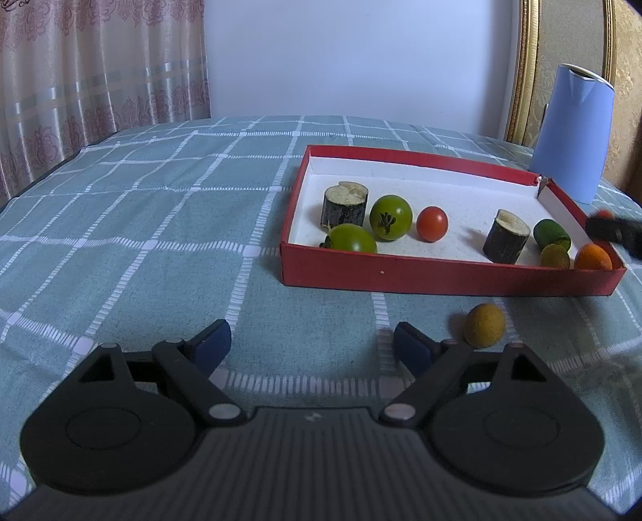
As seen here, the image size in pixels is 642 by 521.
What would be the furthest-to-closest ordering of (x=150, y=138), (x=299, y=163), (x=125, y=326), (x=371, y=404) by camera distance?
(x=150, y=138)
(x=299, y=163)
(x=125, y=326)
(x=371, y=404)

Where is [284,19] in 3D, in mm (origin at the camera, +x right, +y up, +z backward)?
(-108, 888, -877)

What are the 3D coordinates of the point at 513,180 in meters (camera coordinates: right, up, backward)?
(0.255, 0.093, -0.311)

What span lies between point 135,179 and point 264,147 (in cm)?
19.0

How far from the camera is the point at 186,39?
3.121 ft

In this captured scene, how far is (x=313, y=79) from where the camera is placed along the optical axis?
39.34 inches

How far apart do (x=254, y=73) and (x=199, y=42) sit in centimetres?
31.9

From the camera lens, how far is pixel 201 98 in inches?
45.39

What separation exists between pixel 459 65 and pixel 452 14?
7.91 inches

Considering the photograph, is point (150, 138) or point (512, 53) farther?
point (512, 53)

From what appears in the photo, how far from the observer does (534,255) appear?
0.22 meters

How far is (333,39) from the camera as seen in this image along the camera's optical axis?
2.903ft

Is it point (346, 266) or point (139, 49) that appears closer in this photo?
point (346, 266)

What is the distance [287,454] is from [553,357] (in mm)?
189

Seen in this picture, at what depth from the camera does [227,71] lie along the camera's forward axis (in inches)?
41.84

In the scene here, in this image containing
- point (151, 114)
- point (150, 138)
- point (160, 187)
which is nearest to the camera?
point (160, 187)

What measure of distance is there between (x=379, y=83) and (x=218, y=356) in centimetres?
108.8

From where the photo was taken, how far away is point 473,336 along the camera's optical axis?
0.15 metres

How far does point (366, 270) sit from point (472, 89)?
1.03 metres

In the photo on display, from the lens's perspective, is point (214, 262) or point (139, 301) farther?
point (214, 262)

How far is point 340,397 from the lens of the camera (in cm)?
13.1

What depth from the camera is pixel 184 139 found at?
0.46 m

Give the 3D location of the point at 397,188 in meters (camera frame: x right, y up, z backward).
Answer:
(0.089, 0.068, -0.305)
